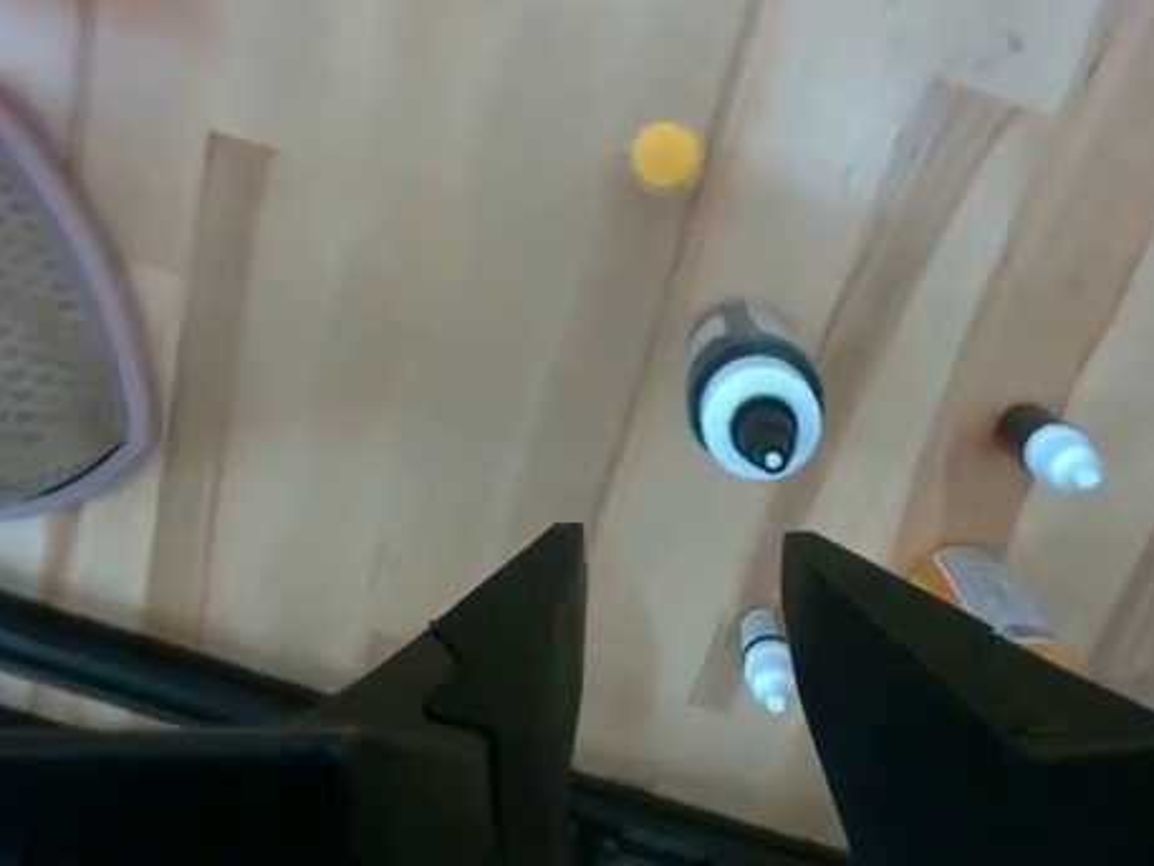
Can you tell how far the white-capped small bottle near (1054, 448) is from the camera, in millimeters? 242 millimeters.
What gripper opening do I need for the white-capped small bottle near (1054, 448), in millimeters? 18 millimeters.
